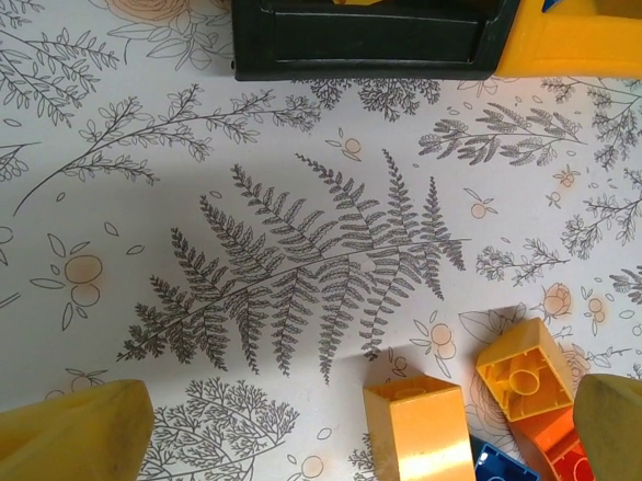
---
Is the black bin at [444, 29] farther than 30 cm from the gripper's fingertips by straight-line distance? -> no
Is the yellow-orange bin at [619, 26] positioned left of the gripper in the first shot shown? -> no
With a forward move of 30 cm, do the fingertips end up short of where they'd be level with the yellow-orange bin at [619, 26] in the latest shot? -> no
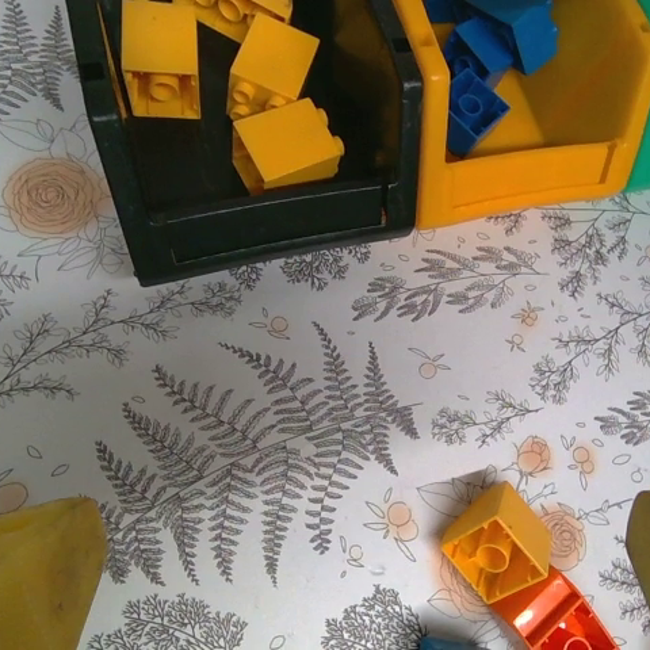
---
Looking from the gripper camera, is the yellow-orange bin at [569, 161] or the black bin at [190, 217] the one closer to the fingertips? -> the black bin
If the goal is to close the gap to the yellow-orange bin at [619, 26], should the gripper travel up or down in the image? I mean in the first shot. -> up
